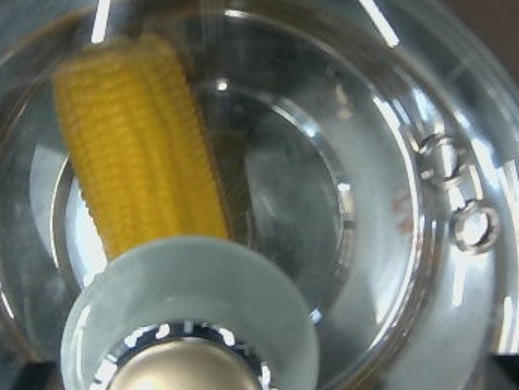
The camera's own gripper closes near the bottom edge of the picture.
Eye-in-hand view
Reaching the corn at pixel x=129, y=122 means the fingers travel 4.3 centimeters left, 4.8 centimeters up and 9.1 centimeters forward.
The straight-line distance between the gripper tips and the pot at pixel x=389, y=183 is 12.8 centimeters.
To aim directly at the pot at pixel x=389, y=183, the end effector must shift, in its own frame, up.
